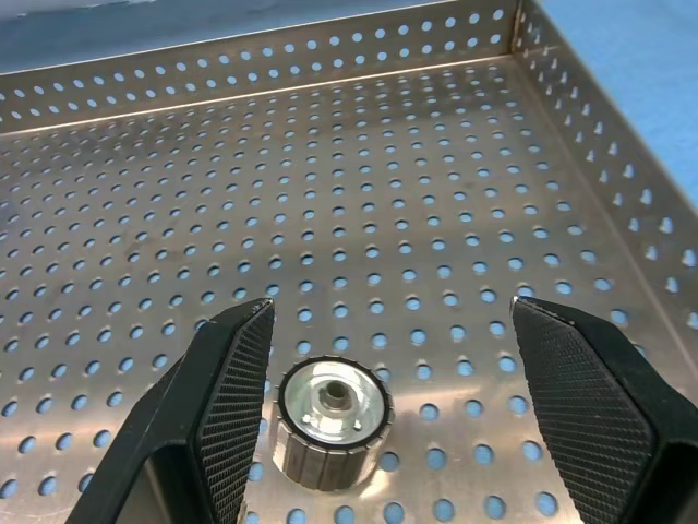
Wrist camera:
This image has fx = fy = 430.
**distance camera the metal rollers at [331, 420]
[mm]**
151 millimeters

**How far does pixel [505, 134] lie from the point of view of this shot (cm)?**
26.7 centimeters

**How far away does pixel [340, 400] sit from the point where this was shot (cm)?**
15.5 centimeters

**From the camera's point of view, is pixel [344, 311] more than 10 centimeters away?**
yes

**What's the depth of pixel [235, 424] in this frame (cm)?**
7.4 centimeters

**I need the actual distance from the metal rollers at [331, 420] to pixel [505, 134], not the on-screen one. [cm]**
20.6 centimeters

